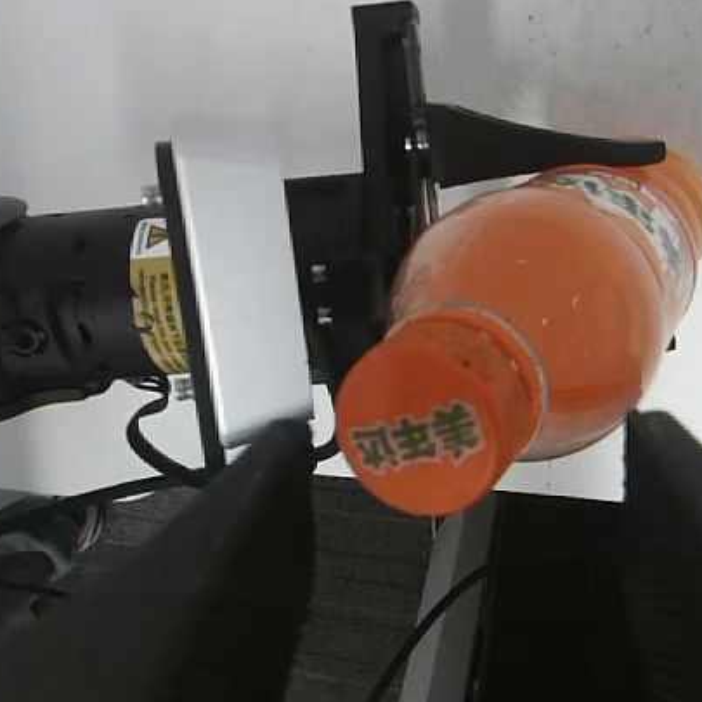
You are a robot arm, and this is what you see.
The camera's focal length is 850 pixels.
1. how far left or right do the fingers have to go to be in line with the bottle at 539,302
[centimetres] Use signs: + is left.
-1.4
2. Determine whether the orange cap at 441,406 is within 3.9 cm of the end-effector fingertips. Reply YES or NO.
YES
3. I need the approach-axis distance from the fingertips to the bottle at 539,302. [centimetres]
4.4
